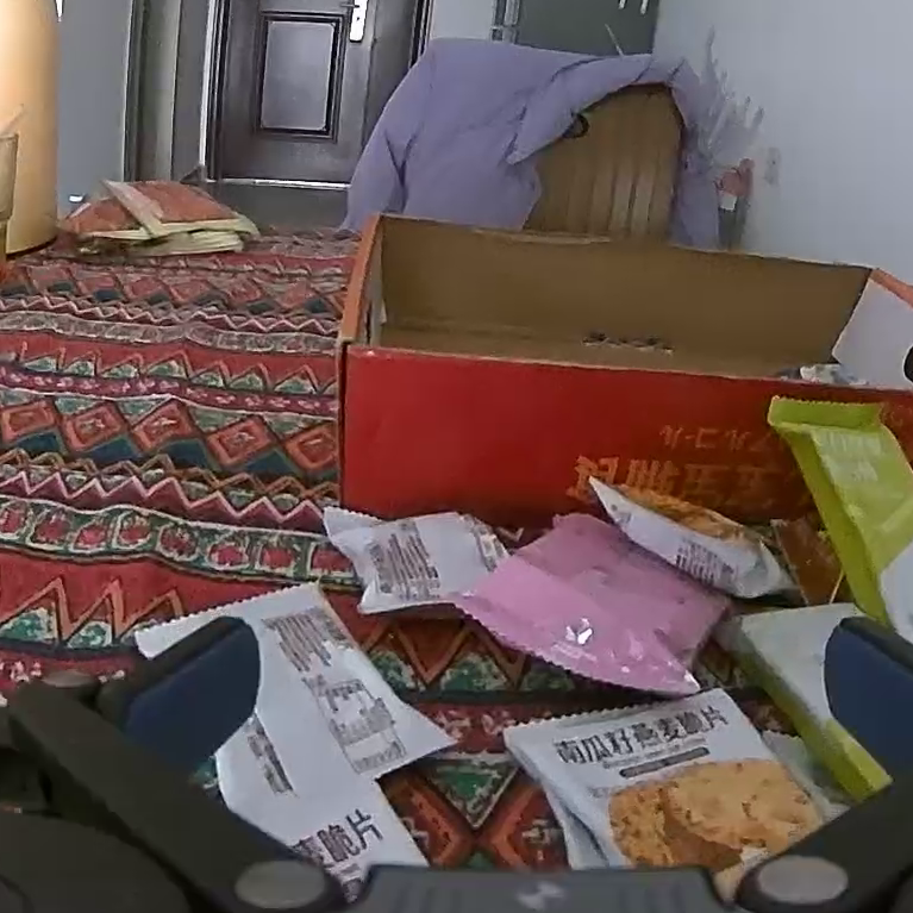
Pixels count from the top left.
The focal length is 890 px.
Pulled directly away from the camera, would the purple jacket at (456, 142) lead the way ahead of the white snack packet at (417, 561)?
Yes
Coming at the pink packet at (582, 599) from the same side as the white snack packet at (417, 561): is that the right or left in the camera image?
Left
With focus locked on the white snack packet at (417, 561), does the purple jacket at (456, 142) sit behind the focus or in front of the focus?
Behind the focus
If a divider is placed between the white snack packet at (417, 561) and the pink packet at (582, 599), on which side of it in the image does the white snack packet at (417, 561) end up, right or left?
Left
